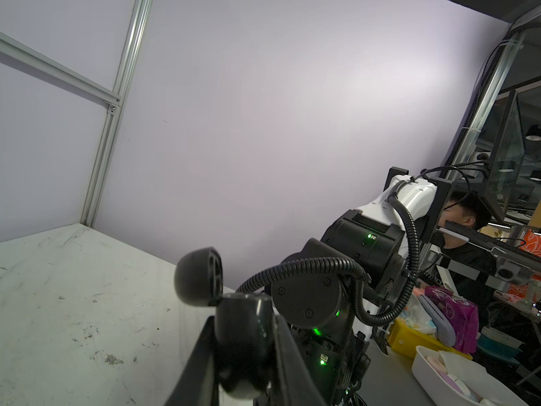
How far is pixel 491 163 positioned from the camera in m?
0.544

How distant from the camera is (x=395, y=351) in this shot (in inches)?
29.42

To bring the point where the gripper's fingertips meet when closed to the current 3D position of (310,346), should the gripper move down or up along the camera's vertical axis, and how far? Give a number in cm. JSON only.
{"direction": "down", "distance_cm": 8.4}

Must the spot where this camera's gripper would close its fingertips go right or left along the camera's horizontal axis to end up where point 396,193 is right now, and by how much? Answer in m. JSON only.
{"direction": "right", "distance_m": 0.186}

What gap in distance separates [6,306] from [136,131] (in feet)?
1.728

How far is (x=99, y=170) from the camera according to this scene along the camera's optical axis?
692 mm

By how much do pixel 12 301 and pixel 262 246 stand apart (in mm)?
577

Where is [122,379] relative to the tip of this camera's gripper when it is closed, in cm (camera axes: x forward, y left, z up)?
(22.9, 21.1, -19.7)

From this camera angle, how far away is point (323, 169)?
2.373 feet

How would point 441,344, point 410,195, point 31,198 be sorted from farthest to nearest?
point 441,344 → point 31,198 → point 410,195

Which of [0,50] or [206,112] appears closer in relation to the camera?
[0,50]

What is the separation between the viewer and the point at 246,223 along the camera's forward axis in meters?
0.740

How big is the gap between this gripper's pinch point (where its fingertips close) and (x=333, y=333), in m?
0.176

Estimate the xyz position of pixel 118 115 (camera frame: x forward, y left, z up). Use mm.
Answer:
(684, 490, 263)

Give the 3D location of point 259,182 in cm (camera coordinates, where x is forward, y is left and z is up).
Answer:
(72.5, 4.0, 6.1)

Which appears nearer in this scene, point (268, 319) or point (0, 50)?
point (268, 319)

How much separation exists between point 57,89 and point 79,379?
579mm

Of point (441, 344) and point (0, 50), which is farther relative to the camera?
point (441, 344)

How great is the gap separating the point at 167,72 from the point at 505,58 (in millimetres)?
944

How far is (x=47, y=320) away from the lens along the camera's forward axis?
34.8 cm

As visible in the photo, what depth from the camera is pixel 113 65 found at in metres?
0.627

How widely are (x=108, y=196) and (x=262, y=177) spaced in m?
0.525

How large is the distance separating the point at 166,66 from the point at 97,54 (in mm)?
185

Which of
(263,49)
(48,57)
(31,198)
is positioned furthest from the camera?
(263,49)

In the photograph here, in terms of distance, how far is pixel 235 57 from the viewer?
0.680m

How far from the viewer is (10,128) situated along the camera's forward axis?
1.389ft

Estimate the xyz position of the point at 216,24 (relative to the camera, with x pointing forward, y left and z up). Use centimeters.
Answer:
(66.8, 16.6, 50.3)
